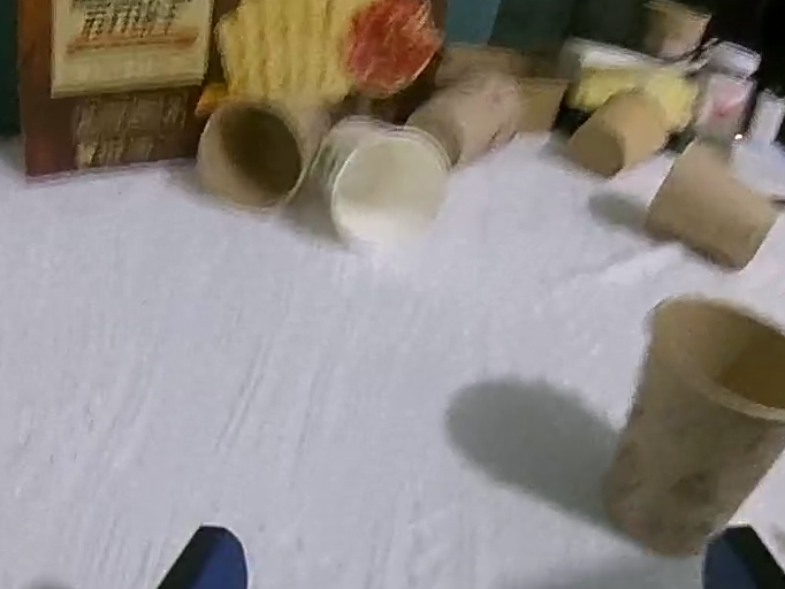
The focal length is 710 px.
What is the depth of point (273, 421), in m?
0.28
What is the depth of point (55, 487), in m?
0.23
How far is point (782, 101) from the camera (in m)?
0.69
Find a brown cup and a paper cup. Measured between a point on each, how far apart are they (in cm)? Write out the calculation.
Brown cup: pixel (675, 457), depth ≈ 23.9 cm
Paper cup: pixel (624, 130), depth ≈ 58.0 cm
Gap across the image ≈ 23.2 cm
Depth gap = 58.0 − 23.9 = 34.1 cm
Total distance = √(gap across the image² + depth gap²) = √(23.2² + 34.1²) = 41.2 cm
